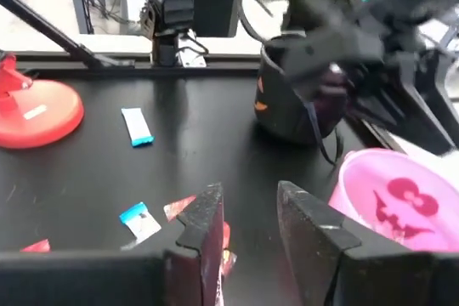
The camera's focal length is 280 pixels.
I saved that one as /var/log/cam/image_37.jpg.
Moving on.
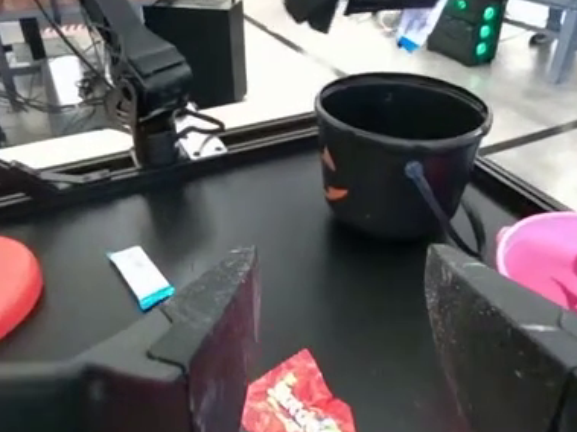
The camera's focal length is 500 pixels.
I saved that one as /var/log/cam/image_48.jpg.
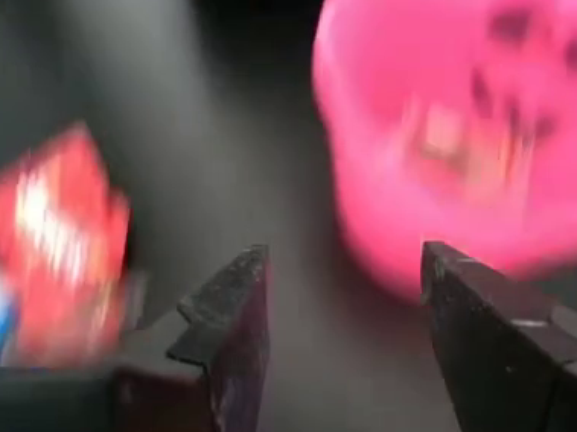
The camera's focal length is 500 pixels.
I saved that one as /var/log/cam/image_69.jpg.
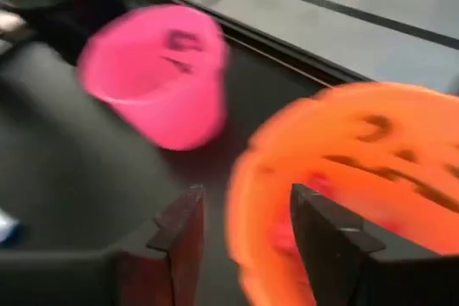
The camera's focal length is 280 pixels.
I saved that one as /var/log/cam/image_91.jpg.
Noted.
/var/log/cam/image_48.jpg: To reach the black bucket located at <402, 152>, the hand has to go right.
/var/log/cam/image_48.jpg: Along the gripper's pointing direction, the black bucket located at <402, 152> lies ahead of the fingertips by 32.3 cm.
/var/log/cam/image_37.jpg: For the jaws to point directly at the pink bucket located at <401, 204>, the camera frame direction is down.
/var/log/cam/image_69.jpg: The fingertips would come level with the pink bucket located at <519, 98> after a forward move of 17.3 cm.
